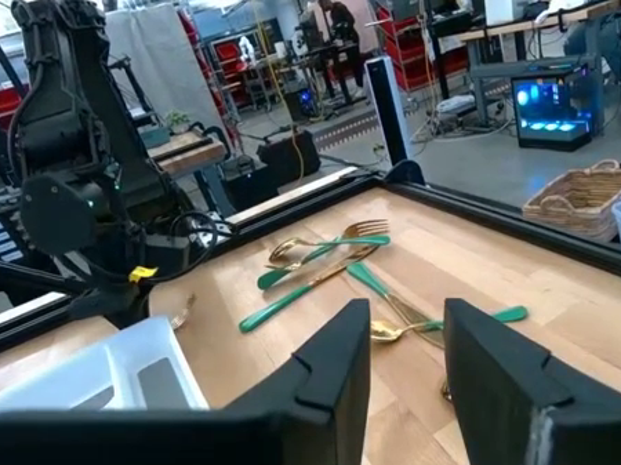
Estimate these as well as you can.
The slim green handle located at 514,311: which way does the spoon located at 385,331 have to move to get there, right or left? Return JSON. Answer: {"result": "right"}
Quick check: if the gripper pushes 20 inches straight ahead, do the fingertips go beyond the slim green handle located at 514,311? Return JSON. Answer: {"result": true}
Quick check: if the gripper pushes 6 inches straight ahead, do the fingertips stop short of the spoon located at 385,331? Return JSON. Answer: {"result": true}
